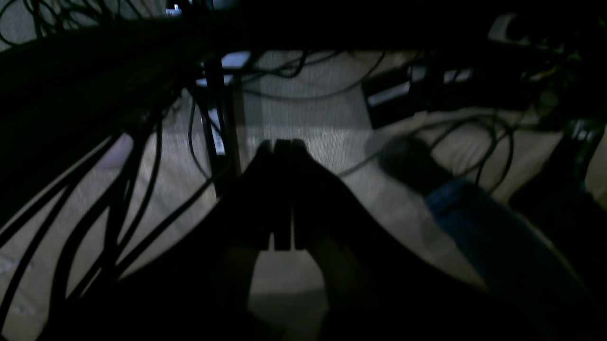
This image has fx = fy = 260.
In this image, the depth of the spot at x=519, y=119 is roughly 62 cm.
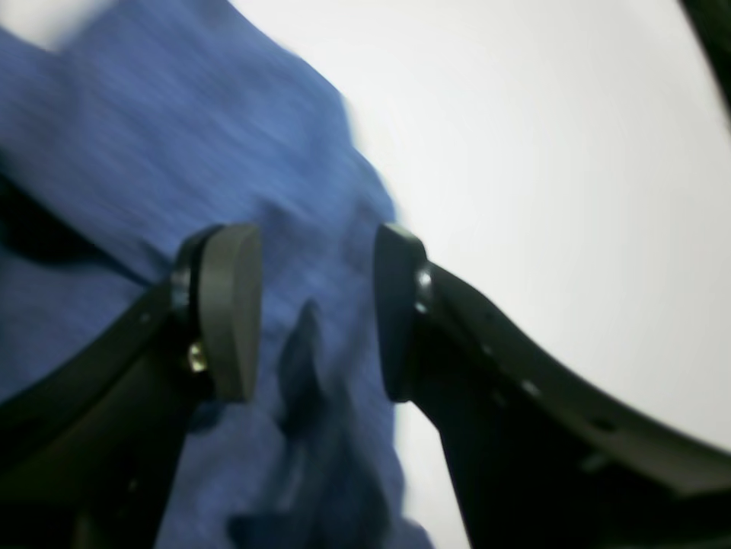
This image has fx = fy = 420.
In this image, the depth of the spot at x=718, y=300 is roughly 33 cm.
